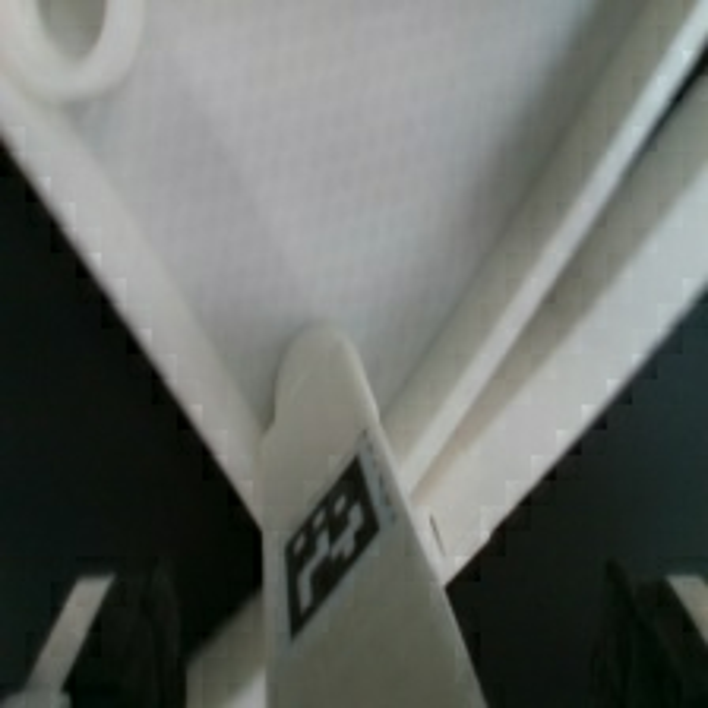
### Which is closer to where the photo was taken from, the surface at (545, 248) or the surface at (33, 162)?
It looks like the surface at (33, 162) is nearer.

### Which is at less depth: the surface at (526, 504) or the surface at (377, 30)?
The surface at (377, 30) is nearer.

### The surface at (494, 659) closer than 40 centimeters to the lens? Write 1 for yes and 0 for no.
1

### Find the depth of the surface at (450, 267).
The depth is 18.1 centimeters.

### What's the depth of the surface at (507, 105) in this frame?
Estimated at 17.5 centimeters.

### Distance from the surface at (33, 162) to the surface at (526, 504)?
Straight line: 18.2 centimeters.

